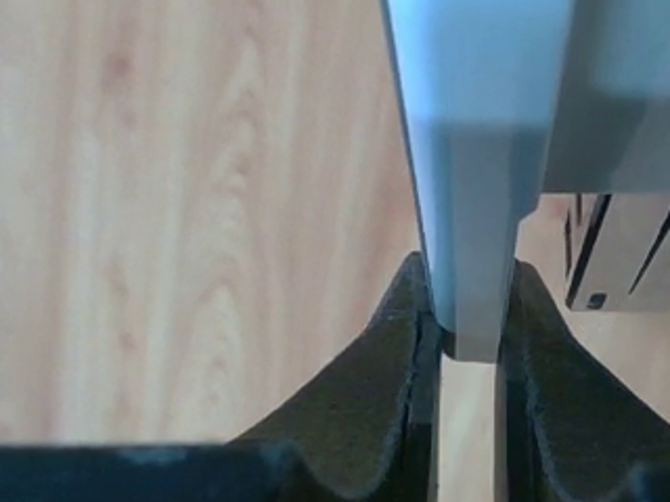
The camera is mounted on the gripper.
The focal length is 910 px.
How far is pixel <555, 402> from where the picture was taken?
(A) 23 millimeters (B) 167 millimeters (C) 86 millimeters (D) 44 millimeters
-> C
What's the camera depth reading for pixel <289, 220>?
(A) 292 millimeters (B) 592 millimeters
-> A
Camera distance of pixel <566, 448>?
(A) 269 millimeters (B) 74 millimeters (C) 141 millimeters (D) 39 millimeters
-> B
Say whether pixel <206, 109> sits closer to the lens than pixel <63, 239> does.
(A) Yes (B) No
-> A
Checking: how far is pixel <283, 99> from my camera right now?
(A) 281 millimeters (B) 469 millimeters (C) 781 millimeters
-> A
How far from the camera would you say pixel <639, 86> is?
(A) 66 millimeters (B) 142 millimeters (C) 30 millimeters (D) 14 millimeters
-> A
